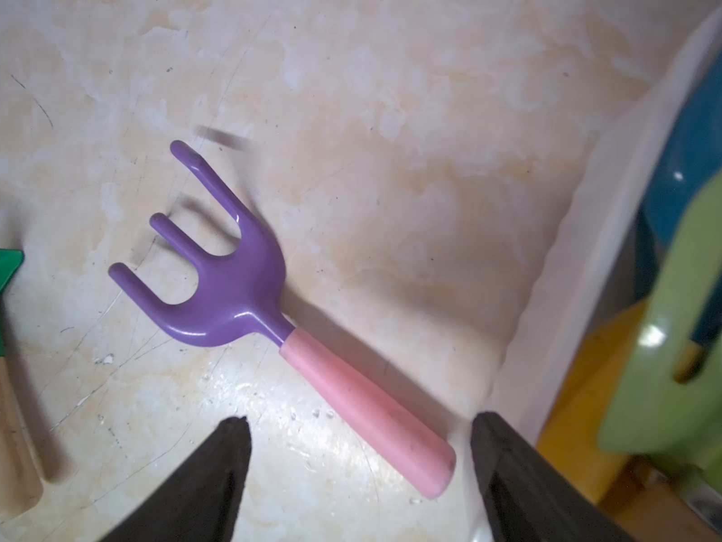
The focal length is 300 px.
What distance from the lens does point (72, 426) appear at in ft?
0.636

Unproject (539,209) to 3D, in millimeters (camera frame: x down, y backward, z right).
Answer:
(-30, -159, 93)

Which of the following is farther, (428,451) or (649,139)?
(428,451)

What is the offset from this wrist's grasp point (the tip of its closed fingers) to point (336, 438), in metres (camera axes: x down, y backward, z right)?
(0.039, -0.077, -0.013)

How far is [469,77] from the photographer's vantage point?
0.535ft

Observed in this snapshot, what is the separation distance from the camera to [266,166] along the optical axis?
0.581 ft

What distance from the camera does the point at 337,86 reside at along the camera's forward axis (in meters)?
0.172

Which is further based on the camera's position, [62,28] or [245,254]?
[62,28]

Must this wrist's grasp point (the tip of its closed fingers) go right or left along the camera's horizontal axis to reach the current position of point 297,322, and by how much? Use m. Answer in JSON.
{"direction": "left", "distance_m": 0.036}

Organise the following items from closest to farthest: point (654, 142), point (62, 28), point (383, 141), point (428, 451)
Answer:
point (654, 142) → point (428, 451) → point (383, 141) → point (62, 28)

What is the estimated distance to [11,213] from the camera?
19.9 centimetres

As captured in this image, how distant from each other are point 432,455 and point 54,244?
0.259m

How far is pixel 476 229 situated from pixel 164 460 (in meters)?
0.226

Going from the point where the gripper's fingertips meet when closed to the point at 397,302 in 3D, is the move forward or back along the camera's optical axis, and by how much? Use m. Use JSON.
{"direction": "forward", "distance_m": 0.073}

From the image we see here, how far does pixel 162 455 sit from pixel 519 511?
20.3cm

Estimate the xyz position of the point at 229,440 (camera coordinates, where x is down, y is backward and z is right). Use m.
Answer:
(0.043, -0.084, -0.037)

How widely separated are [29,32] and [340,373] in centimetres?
29.2

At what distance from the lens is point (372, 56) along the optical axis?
169 millimetres

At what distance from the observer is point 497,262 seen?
0.162 metres

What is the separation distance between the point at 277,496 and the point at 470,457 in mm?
112

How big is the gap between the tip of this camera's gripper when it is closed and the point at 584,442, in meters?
0.080

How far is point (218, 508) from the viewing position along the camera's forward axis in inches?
3.13

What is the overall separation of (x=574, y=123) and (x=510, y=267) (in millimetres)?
76

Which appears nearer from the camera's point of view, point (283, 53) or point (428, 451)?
point (428, 451)

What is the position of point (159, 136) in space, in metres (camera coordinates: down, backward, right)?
(-0.078, -0.185, -0.126)

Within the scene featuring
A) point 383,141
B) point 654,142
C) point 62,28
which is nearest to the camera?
point 654,142

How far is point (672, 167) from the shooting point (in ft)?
0.312
